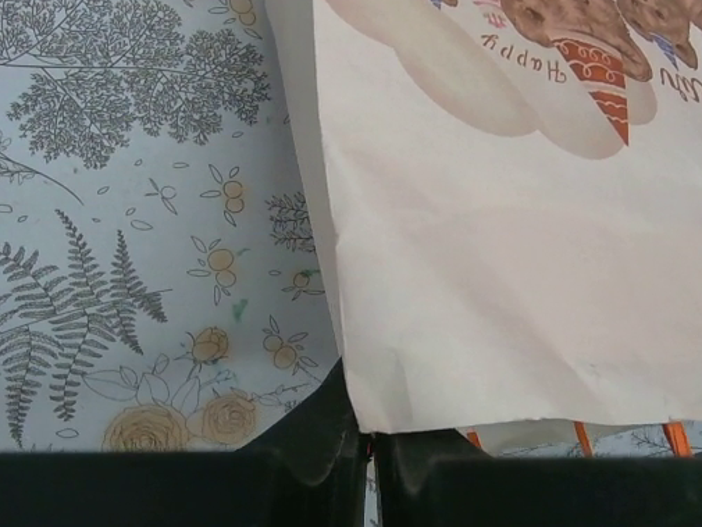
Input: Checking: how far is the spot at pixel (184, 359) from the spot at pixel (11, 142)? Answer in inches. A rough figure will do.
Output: That's roughly 5 inches.
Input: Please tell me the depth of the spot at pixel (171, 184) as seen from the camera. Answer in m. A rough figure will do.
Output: I'd estimate 0.28 metres.
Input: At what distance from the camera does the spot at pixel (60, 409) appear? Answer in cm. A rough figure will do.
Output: Roughly 26 centimetres from the viewpoint.
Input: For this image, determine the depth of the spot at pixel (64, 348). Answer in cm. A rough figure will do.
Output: It's about 26 centimetres away.
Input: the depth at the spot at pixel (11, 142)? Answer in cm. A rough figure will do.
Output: The spot at pixel (11, 142) sits about 26 centimetres away.
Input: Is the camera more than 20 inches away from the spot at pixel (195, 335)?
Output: No
